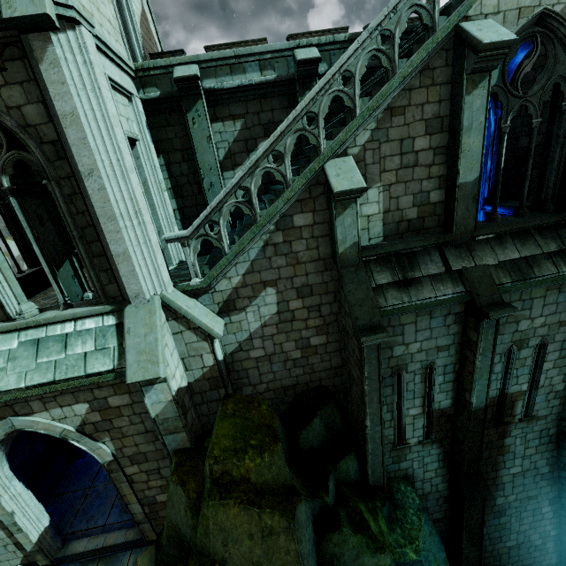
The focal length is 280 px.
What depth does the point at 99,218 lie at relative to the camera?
572 cm

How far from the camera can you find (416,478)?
382 inches

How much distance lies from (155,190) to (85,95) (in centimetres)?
308

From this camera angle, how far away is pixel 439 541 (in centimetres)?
870

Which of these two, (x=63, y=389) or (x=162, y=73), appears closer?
(x=63, y=389)

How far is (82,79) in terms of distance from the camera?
506 cm

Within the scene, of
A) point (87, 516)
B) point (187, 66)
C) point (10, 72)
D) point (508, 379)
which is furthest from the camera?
point (87, 516)

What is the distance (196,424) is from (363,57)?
9.77m

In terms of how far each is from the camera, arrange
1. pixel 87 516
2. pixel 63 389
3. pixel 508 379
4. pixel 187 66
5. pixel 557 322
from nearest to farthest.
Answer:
pixel 63 389 < pixel 187 66 < pixel 557 322 < pixel 508 379 < pixel 87 516

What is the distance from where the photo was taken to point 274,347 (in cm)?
847

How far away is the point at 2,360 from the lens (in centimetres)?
633

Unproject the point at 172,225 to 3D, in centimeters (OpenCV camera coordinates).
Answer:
(-338, -176, 862)

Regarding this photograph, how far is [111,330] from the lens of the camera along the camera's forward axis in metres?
6.53

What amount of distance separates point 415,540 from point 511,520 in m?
5.44

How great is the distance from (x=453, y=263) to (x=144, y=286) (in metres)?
7.61

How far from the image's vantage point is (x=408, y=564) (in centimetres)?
801

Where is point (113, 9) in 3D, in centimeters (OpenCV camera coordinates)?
(-464, -749, 775)

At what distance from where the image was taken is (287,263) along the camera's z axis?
7598 mm

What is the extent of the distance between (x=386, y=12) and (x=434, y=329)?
287 inches

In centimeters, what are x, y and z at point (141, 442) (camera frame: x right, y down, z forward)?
(-368, 416, 738)

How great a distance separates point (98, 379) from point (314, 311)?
554 centimetres

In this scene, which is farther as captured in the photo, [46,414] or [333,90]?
[46,414]

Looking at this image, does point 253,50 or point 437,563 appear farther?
point 437,563
